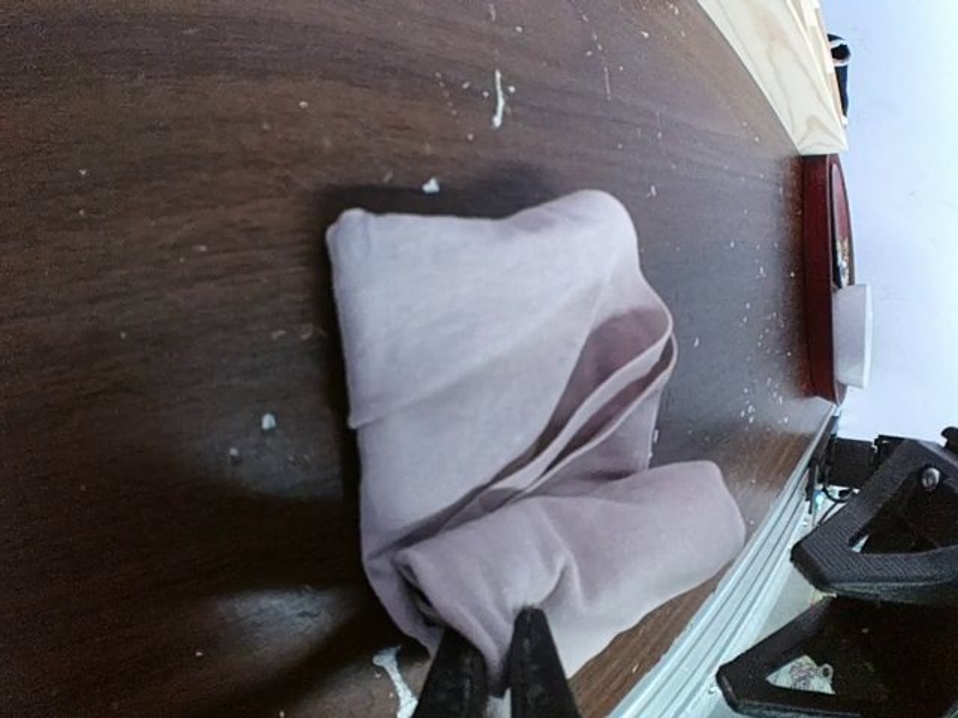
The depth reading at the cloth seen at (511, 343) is 0.106 m.
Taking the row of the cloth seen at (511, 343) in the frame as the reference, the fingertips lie below it.
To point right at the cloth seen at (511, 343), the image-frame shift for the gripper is up.
